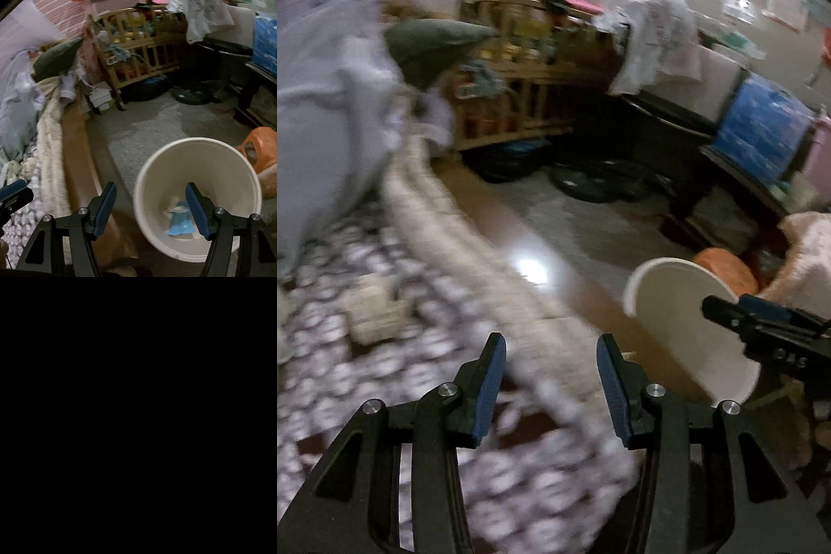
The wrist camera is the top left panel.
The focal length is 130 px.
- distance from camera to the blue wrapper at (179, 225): 33.9 centimeters
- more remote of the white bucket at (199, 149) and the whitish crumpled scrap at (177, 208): the whitish crumpled scrap
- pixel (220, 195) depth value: 32.7 centimeters
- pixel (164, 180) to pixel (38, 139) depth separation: 8.4 centimeters
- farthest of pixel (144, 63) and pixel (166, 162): pixel (144, 63)
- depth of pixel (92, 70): 125.3 centimeters
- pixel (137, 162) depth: 72.9 centimeters
